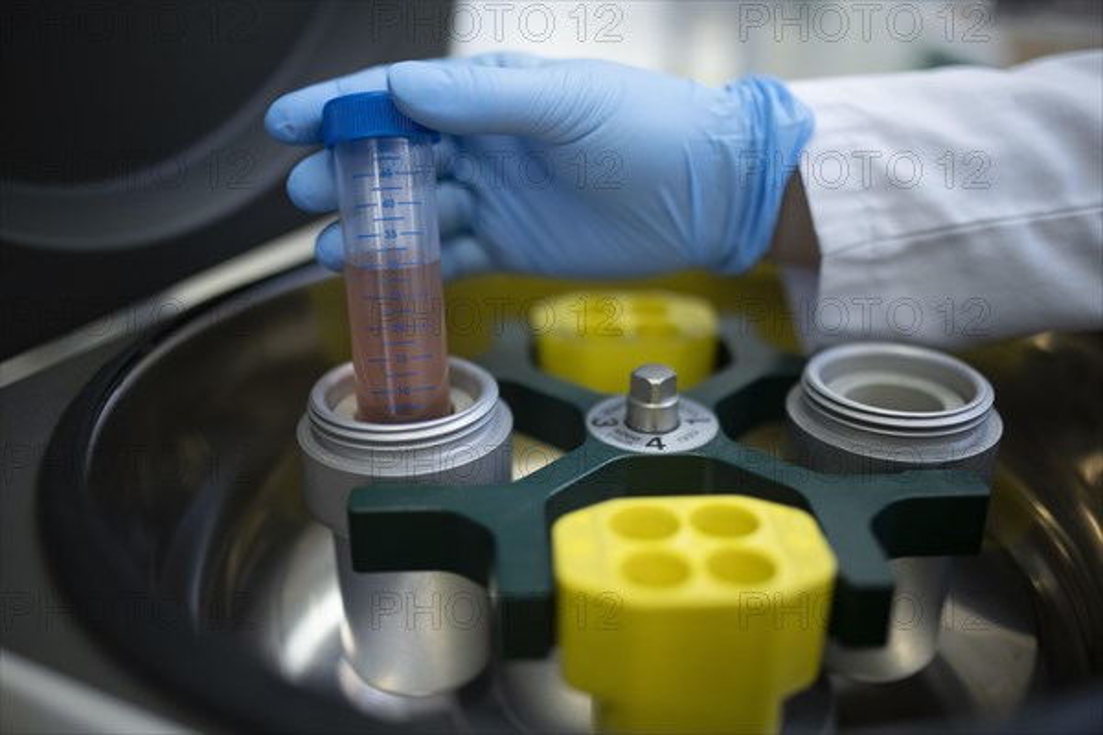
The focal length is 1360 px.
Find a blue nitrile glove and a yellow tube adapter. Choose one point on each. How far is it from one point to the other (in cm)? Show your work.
Blue nitrile glove: pixel (576, 164), depth ≈ 48.1 cm
Yellow tube adapter: pixel (625, 337), depth ≈ 52.5 cm
Offset in the image plane ≈ 6.3 cm
Depth offset = 52.5 − 48.1 = 4.4 cm
Straight-line distance = √(offset in the image plane² + depth offset²) = √(6.3² + 4.4²) = 7.7 cm
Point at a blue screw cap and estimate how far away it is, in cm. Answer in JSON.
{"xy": [368, 120], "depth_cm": 39.3}
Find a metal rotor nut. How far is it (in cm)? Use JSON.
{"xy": [653, 399], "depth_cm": 43.6}
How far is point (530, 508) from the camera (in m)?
0.394
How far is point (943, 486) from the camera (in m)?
0.399
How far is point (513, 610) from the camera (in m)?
0.361
